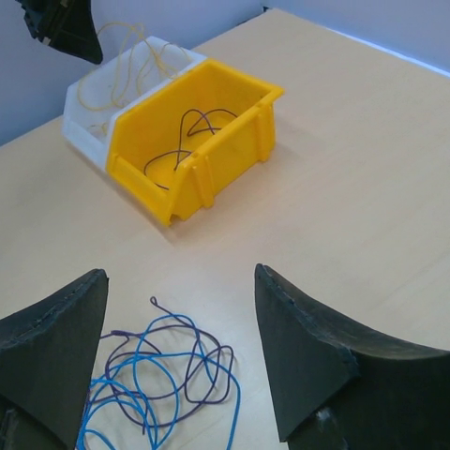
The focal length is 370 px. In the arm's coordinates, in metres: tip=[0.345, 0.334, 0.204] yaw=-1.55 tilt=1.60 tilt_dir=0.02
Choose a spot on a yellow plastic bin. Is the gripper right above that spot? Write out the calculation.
Yellow plastic bin: at (189, 172)
Where the gripper would land: (229, 405)
Gap right in the picture ≈ -0.016 m
Gap up in the picture ≈ 0.182 m
Picture right, in the arm's axes = (cos(yaw), sin(yaw)) = (cos(-1.55), sin(-1.55)) = (0.021, -1.000)
Picture up, in the arm's axes = (-sin(yaw), cos(yaw)) = (1.000, 0.021)
Move = gap right × picture right + gap up × picture up = -0.016 × (0.021, -1.000) + 0.182 × (1.000, 0.021) = (0.182, 0.020) m
Goal = tip + move = (0.345, 0.334) + (0.182, 0.020) = (0.527, 0.354) m
Length of the move = √(0.182² + 0.020²) = 0.183 m
Lined up (within 0.02 m)? 0.183 ≥ 0.02, so no
